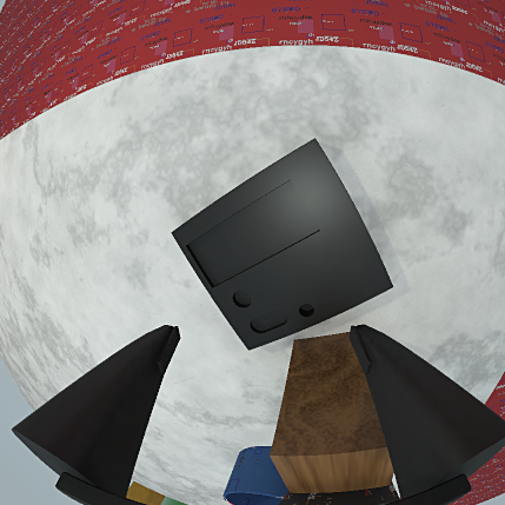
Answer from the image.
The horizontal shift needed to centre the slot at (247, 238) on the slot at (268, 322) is 67 mm.
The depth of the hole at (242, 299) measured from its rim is 6 mm.
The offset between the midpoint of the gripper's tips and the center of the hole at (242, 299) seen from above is 43 mm.
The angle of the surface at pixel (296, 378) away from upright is 0 deg.
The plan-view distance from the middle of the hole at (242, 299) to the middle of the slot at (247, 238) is 48 mm.
